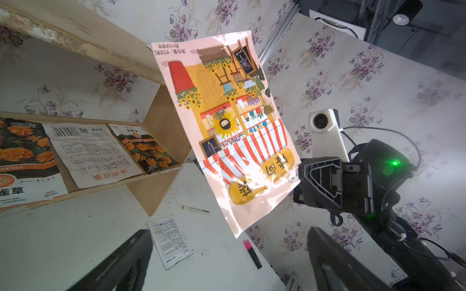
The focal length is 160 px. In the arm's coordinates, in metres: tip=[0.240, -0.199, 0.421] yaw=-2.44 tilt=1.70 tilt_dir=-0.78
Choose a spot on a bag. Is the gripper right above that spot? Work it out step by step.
Bag: at (232, 126)
Going straight down, the gripper lands: below the image
Gap right in the image ≈ -0.020 m
Gap up in the image ≈ 0.107 m
Image right, in the arm's axes = (cos(yaw), sin(yaw)) = (cos(-2.44), sin(-2.44)) = (-0.764, -0.645)
Image up, in the arm's axes = (-sin(yaw), cos(yaw)) = (0.645, -0.764)
Move = gap right × image right + gap up × image up = -0.020 × (-0.764, -0.645) + 0.107 × (0.645, -0.764) = (0.084, -0.069) m
New position = tip + move = (0.240, -0.199) + (0.084, -0.069) = (0.324, -0.268) m
Distance to move = √(0.084² + (-0.069)²) = 0.109 m
Lined up (within 0.02 m)? 0.109 ≥ 0.02, so no
